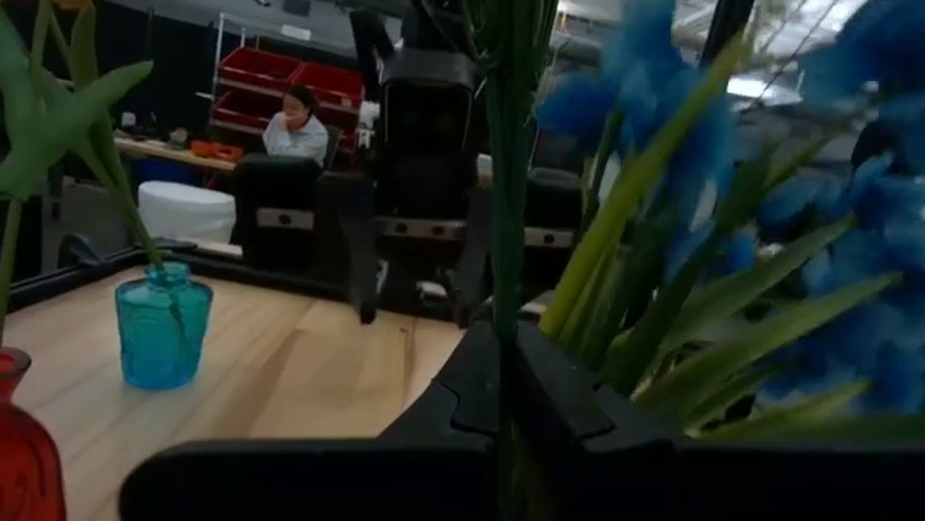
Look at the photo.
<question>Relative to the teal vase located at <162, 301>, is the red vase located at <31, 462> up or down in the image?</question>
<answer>Down</answer>
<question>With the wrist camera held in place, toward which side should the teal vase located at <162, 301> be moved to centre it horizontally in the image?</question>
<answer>Right</answer>
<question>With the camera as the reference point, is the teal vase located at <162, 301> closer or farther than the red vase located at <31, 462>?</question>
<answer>Farther</answer>
